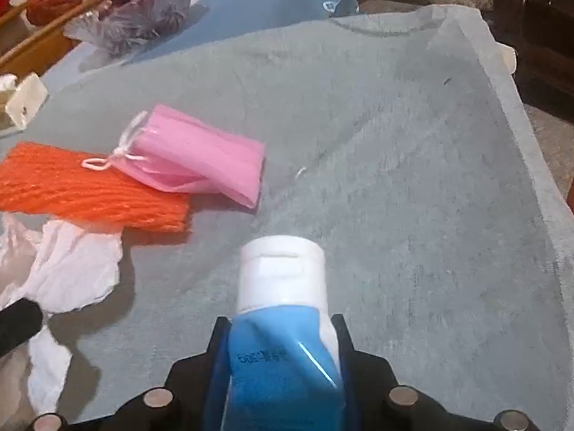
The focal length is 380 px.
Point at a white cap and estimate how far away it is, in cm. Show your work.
Position in the image: (283, 270)
Edges: (239, 273), (325, 276)
Size in the image = sqrt((325 - 239)^2 + (276 - 273)^2) = 86 px
Real size: about 2.5 cm
Depth = focal length * real size / size in the image = 380 * 2.5 / 86 = 11.0 cm
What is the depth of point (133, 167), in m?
0.21
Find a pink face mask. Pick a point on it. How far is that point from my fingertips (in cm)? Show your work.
Where the fingertips would meet: at (282, 333), depth: about 12.9 cm
Pink face mask: at (172, 151), depth: about 20.5 cm
Ahead = object depth - fingertip depth = 20.5 - 12.9 = 7.6 cm
Right of the fingertips: about -6.2 cm
Down from the fingertips: about -8.1 cm
Distance = sqrt(ahead^2 + right^2 + down^2) = sqrt(7.6^2 + (-6.2)^2 + (-8.1)^2) = 12.7 cm
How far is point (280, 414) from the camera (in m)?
0.08
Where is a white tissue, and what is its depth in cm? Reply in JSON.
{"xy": [66, 267], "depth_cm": 16.7}
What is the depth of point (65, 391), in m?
0.17
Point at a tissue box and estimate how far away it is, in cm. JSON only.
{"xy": [12, 107], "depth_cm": 44.4}
